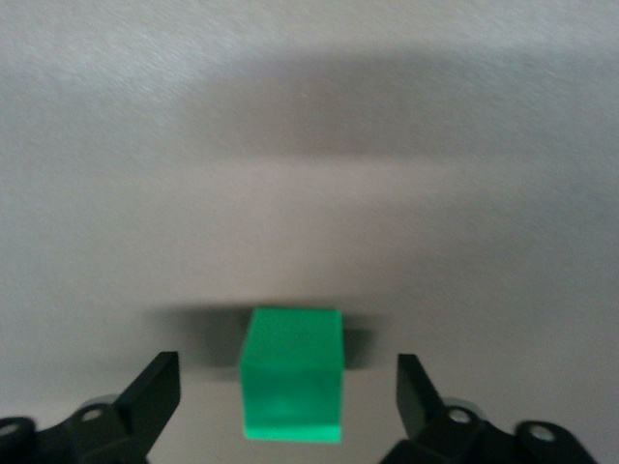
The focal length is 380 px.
Question: Which one is more distant from the lens: pixel column 355, row 39 or pixel column 175, row 391?
Answer: pixel column 175, row 391

Question: How far does the green cube near column 291, row 373 lie from the point of view of this shot (millimeters)? No need to be exact.
Answer: 122

Question: Tell me how far into the scene pixel column 376, row 132 sits, measured from the camera. (in millimeters) No need to be exact.
Answer: 131

Question: How far does the camera sit from pixel column 229, row 112 (millimeters)? No need to be exact.
Answer: 129

Question: Depth estimate for pixel column 192, row 108, please. (in millimeters) No need to be exact.
Answer: 129

